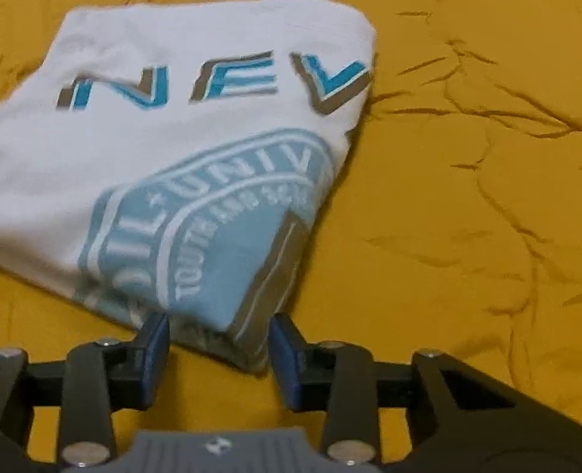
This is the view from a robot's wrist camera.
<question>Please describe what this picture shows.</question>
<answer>A folded white fabric item with blue and brown printed lettering lies on a wrinkled yellow cloth, with the black fingers of a gripper visible at the bottom.</answer>
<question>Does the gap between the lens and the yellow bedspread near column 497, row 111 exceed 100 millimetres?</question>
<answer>yes</answer>
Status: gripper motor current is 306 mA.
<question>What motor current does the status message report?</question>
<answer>306 mA</answer>
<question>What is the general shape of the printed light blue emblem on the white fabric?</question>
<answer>A curved arch shape</answer>
